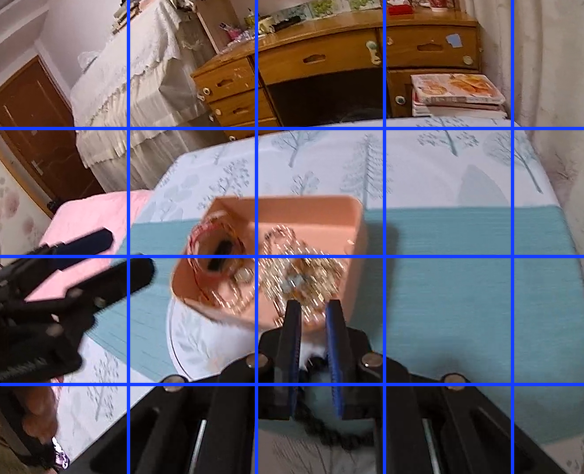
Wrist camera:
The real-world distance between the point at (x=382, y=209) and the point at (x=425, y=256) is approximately 2.9 inches.
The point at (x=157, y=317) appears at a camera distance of 11.8 inches.
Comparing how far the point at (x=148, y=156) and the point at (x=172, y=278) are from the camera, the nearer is the point at (x=172, y=278).
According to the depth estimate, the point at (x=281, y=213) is 11.6 inches from the camera.
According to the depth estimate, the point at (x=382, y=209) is 10.8 inches from the camera.
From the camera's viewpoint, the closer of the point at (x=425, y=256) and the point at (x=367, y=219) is the point at (x=425, y=256).
